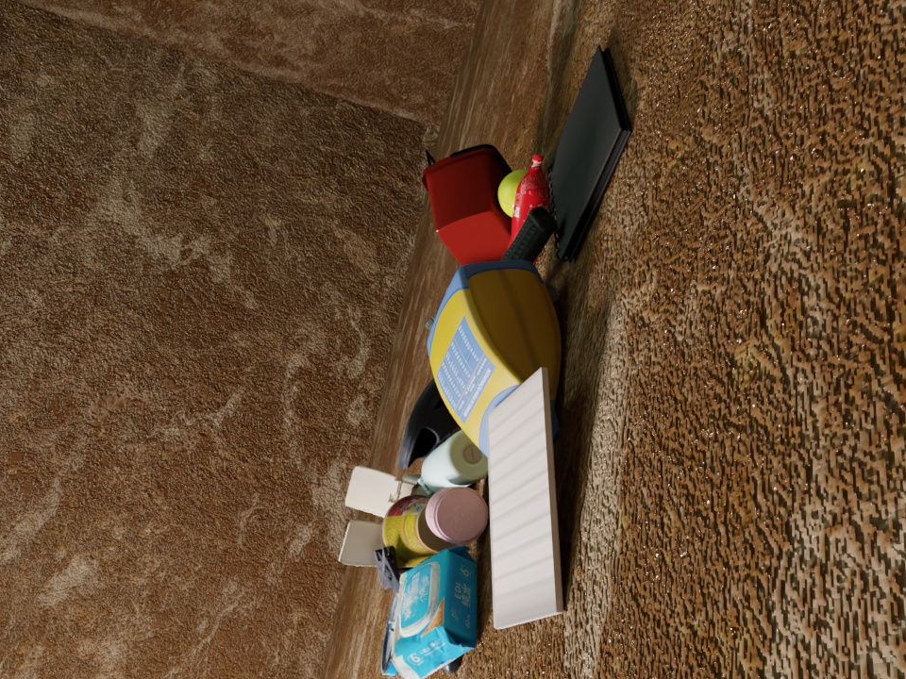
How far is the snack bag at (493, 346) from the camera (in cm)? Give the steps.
Endpoints: (487, 261), (487, 455)
Real span ≈ 20.8 cm
Apparent span = 455 − 261 = 194 px
Focal length ≈ 870 px
Distance from the camera = focal length × real span / apparent span = 870 × 20.8 / 194 = 93.3 cm
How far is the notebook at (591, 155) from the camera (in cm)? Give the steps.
Endpoints: (600, 48), (561, 259)
Real span ≈ 24.1 cm
Apparent span = √((600 − 561)² + (259 − 48)²) = 215 px
Distance from the camera = focal length × real span / apparent span = 870 × 24.1 / 215 = 97.5 cm
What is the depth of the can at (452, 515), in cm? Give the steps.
Endpoints: (424, 515), (488, 515)
Real span ≈ 7.8 cm
Apparent span = 488 − 424 = 64 px
Distance from the camera = focal length × real span / apparent span = 870 × 7.8 / 64 = 106.0 cm
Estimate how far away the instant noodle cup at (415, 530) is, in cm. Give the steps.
Endpoints: (397, 501), (428, 558)
Real span ≈ 8.8 cm
Apparent span = √((428 − 397)² + (558 − 501)²) = 65 px
Distance from the camera = focal length × real span / apparent span = 870 × 8.8 / 65 = 117.8 cm
